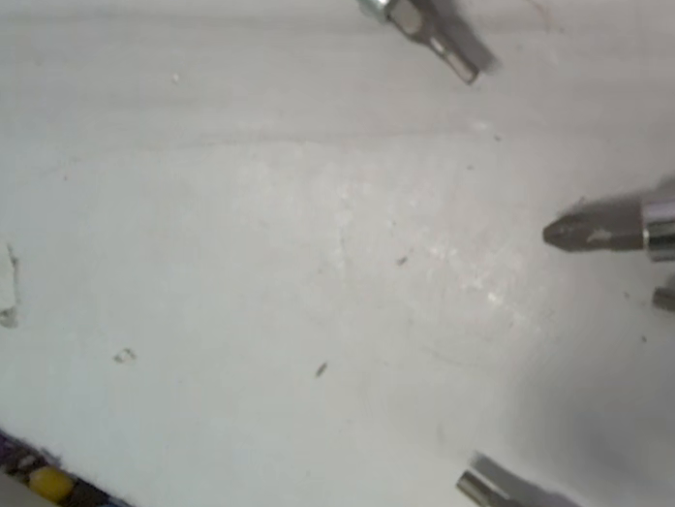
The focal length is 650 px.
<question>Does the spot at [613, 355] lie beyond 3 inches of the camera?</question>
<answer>Yes</answer>
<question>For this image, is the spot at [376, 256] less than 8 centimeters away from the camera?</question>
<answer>No</answer>
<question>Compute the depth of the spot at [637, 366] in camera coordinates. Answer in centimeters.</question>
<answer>10.8 centimeters</answer>
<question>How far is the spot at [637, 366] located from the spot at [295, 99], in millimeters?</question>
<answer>77 millimeters</answer>
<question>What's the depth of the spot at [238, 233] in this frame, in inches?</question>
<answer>5.6 inches</answer>
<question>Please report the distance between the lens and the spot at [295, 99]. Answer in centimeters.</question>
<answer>12.8 centimeters</answer>
